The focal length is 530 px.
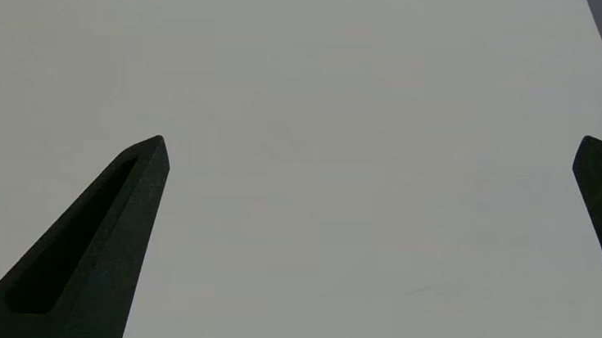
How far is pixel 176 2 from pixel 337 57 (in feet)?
0.51

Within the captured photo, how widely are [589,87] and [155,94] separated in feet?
1.29

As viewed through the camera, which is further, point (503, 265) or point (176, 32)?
point (176, 32)

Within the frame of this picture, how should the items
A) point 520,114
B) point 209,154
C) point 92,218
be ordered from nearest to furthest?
point 92,218 < point 209,154 < point 520,114

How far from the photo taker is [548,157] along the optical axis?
16.68 inches

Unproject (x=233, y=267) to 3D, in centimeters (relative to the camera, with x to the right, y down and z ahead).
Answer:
(-4.2, 6.0, 32.6)

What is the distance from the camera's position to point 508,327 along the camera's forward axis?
1.060ft

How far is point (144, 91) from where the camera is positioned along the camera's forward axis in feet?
1.35

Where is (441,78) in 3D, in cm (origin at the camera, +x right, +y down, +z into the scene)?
(12.5, -8.1, 46.8)

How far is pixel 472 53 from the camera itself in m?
0.50

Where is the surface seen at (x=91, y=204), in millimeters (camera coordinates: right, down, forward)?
(-40, 7, 103)

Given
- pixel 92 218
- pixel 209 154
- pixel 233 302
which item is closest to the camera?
pixel 92 218

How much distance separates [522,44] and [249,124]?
0.976 feet

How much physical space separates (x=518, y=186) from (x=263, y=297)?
216 mm

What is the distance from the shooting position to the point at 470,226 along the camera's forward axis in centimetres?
36.9

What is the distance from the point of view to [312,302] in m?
0.32

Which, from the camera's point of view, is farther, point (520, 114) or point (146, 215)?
point (520, 114)

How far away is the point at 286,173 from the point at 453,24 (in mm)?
261

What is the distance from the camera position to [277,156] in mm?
386

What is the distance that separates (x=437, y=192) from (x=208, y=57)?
217 mm

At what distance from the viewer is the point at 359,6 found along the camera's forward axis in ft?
1.70

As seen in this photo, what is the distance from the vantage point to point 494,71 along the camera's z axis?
484 mm

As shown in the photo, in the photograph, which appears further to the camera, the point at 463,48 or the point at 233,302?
the point at 463,48
